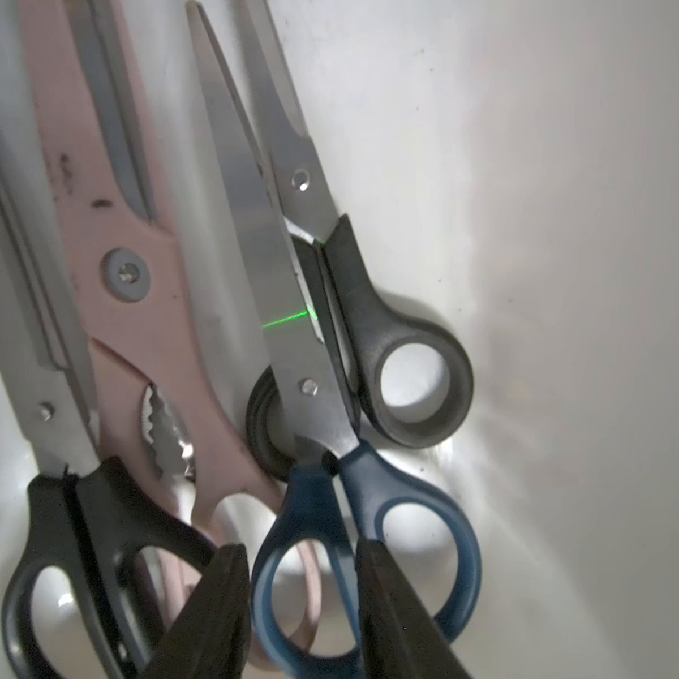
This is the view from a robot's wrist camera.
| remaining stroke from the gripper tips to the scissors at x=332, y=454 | 0.5 inches |
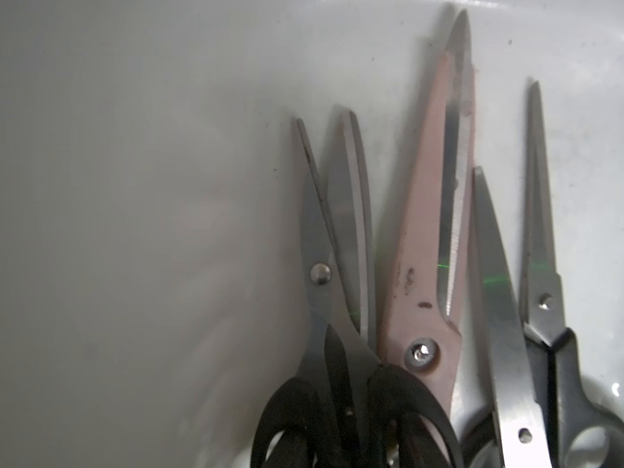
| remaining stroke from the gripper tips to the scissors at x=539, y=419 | 0.2 inches |
